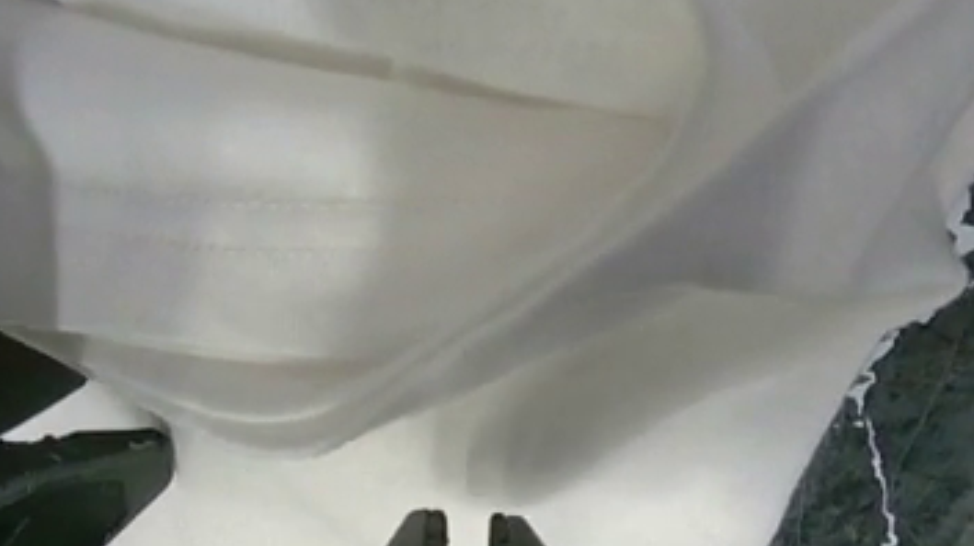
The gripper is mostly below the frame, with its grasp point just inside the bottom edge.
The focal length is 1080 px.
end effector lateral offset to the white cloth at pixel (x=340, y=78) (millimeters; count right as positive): -14
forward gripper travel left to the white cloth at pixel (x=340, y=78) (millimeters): 25
